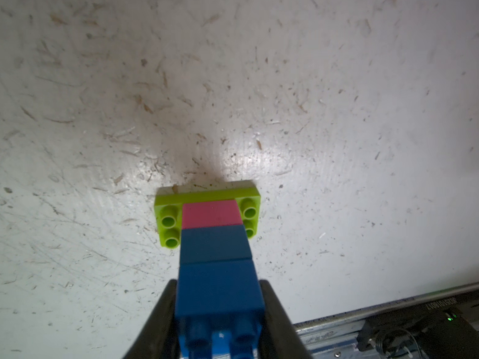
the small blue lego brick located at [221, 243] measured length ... 30 mm.
